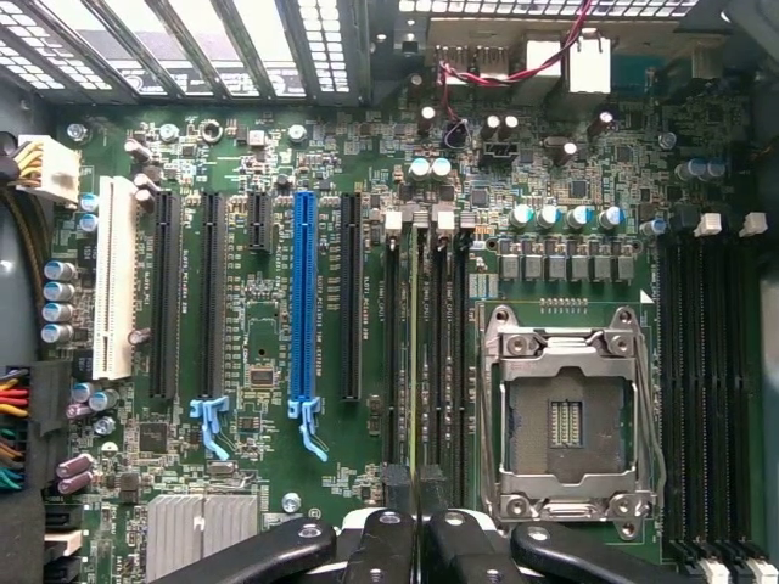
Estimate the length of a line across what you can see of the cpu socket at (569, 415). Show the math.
True size ≈ 8.4 cm
Edges: (569, 329), (569, 521)
Size in the image = 521 - 329 = 192 px
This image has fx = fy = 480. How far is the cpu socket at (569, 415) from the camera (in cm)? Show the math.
Depth = focal length * true size / size in the image = 480 * 8.4 / 192 = 21.0 cm
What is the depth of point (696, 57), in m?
0.200
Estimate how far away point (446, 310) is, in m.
0.215
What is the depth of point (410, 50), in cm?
19.9
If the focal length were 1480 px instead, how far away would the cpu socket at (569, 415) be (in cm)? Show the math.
Depth = focal length * true size / size in the image = 1480 * 8.4 / 192 = 64.8 cm
